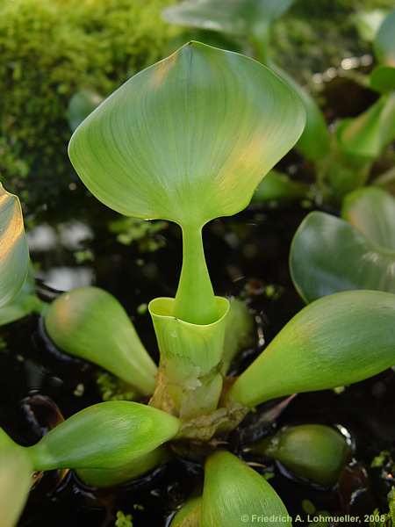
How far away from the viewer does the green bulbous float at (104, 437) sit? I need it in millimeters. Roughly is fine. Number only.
319

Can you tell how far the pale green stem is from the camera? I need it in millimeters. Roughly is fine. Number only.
328

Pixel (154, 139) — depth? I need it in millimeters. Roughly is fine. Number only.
305

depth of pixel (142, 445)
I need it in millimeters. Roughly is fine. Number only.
325

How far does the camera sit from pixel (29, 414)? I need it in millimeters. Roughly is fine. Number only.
386

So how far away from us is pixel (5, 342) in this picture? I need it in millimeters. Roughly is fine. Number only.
421

